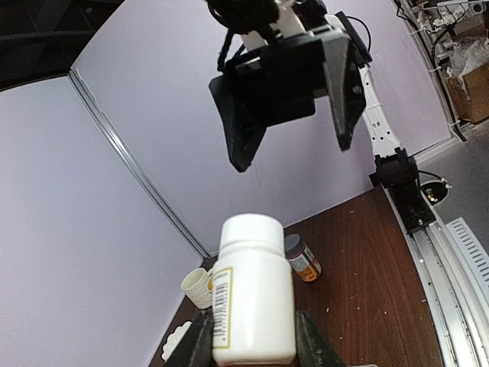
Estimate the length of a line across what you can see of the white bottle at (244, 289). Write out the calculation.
Actual size ~ 3.0 cm
Edges: (212, 290), (292, 288)
Size in pixels = sqrt((292 - 212)**2 + (290 - 288)**2) = 80 px
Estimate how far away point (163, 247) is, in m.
0.894
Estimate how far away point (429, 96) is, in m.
0.581
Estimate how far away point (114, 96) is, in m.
0.819
